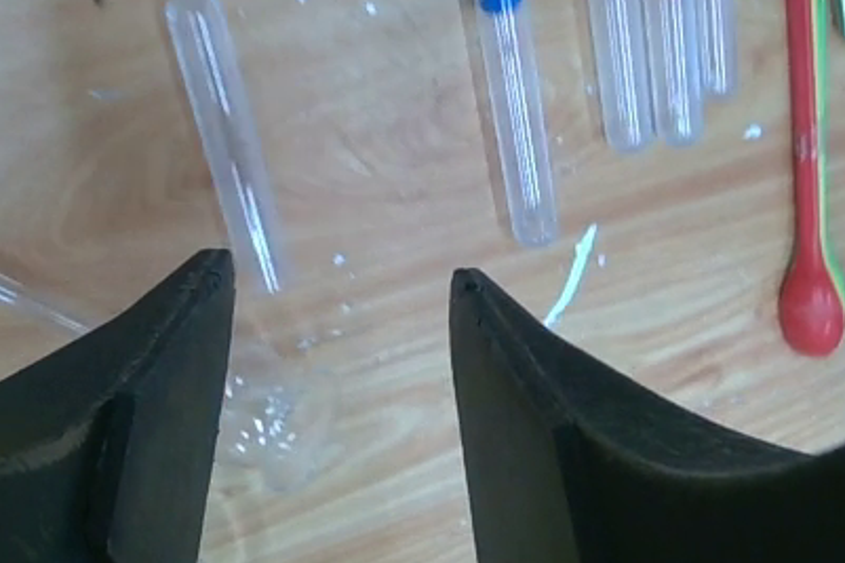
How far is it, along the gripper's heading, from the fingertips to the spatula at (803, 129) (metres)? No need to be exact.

0.09

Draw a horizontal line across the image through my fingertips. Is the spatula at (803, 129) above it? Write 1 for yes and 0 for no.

1

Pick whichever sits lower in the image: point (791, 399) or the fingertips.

point (791, 399)

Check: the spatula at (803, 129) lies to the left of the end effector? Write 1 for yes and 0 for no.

0

